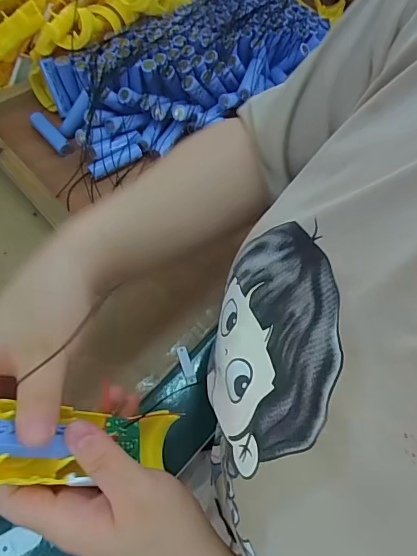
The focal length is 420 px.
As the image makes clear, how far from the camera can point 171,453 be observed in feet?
1.227

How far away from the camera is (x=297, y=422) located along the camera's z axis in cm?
20.2

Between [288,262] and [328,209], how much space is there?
3.7 centimetres

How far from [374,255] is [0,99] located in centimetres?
51.2

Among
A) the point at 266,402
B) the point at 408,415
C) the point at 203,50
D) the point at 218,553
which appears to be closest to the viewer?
the point at 408,415

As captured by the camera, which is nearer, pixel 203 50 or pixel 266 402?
pixel 266 402

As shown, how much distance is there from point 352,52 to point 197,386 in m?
0.297

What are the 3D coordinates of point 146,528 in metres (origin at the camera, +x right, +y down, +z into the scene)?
(-0.033, 0.133, 0.222)

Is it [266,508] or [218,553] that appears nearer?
[266,508]

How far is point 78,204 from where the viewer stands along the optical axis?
475 mm

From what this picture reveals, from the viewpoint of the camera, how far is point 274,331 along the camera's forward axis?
0.236 meters

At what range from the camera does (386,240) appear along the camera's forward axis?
0.582 ft

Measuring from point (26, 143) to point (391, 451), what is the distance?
19.46 inches

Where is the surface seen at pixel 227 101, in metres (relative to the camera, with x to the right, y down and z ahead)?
(0.024, -0.220, 0.522)

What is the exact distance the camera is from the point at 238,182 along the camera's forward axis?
0.342 metres

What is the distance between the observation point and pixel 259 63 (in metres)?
0.539

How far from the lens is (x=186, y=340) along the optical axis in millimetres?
422

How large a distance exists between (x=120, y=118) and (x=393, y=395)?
1.420ft

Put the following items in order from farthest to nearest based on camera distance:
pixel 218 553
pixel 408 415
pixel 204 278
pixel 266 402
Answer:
pixel 204 278, pixel 218 553, pixel 266 402, pixel 408 415

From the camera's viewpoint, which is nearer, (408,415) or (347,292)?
(408,415)

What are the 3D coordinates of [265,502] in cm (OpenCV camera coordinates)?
(2.7, 10.6, 19.9)

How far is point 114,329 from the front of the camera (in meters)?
0.417

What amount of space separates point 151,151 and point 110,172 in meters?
0.057
